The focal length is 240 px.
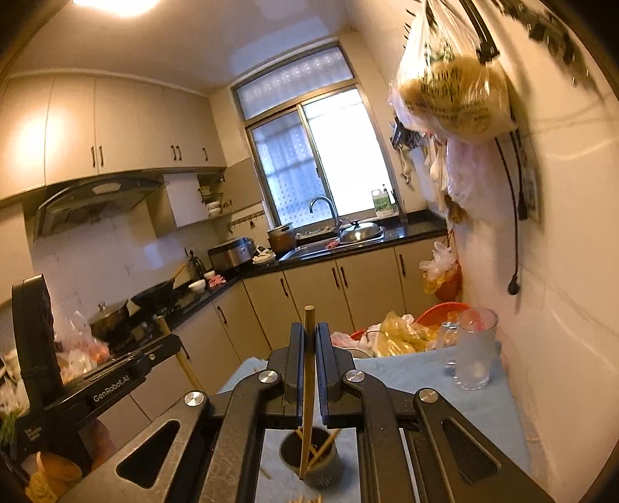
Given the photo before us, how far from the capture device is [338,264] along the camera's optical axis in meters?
1.438

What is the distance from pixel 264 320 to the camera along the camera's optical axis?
177.2 centimetres

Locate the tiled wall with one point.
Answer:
(560, 309)

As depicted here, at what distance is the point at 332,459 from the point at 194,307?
1205mm

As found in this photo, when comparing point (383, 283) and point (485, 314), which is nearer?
point (485, 314)

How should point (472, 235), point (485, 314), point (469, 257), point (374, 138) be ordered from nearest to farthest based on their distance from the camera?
point (485, 314)
point (472, 235)
point (469, 257)
point (374, 138)

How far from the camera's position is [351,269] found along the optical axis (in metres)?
1.423

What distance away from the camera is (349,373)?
0.255 feet

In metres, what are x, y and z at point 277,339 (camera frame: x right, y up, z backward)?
(-0.214, -0.573, -1.809)

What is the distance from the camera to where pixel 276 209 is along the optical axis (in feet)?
7.109

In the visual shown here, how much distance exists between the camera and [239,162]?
196.8 cm

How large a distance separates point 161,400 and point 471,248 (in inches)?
61.43

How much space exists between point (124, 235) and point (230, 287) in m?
0.891

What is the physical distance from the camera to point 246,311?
1.677 m

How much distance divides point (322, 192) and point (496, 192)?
1684mm

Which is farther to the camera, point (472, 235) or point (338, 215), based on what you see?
point (338, 215)

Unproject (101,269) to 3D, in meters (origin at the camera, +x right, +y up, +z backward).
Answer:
(-1.309, -0.017, -1.119)

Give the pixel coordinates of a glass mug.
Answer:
(474,348)

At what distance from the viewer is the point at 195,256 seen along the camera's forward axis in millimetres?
1962
